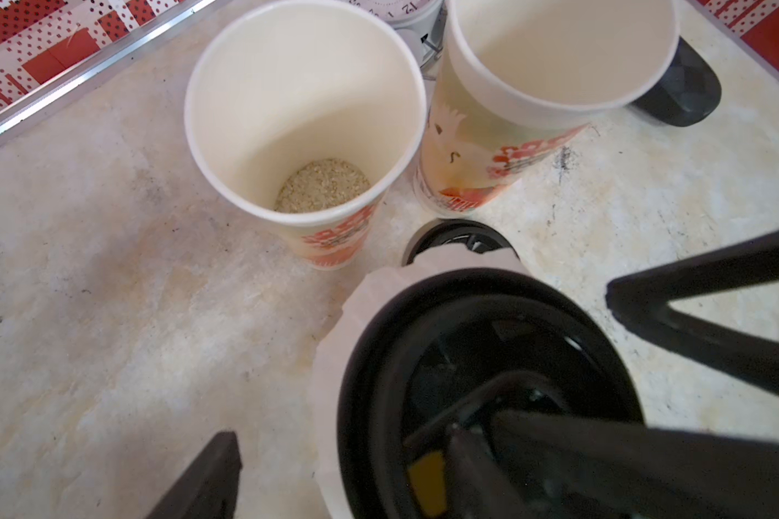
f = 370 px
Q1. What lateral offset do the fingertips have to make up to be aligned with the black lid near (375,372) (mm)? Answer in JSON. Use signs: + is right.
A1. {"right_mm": 10}

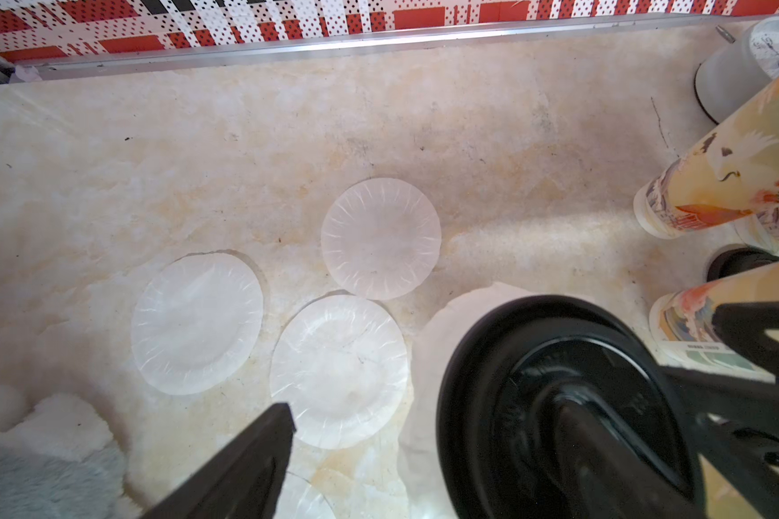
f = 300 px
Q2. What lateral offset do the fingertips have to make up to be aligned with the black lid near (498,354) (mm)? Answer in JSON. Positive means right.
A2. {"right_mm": 25}

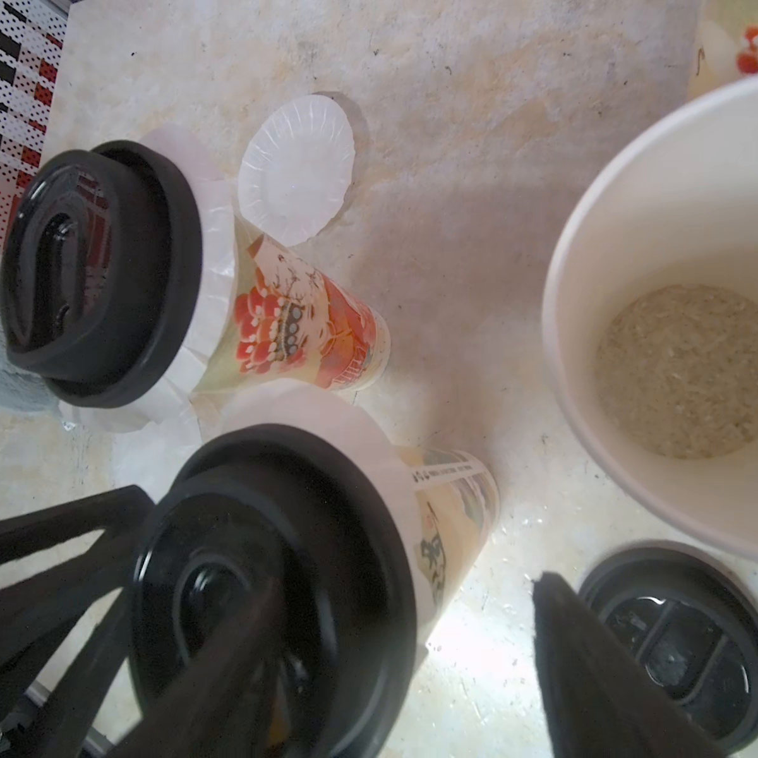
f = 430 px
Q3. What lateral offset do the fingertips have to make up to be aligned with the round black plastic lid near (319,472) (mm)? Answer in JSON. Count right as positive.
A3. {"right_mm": -21}

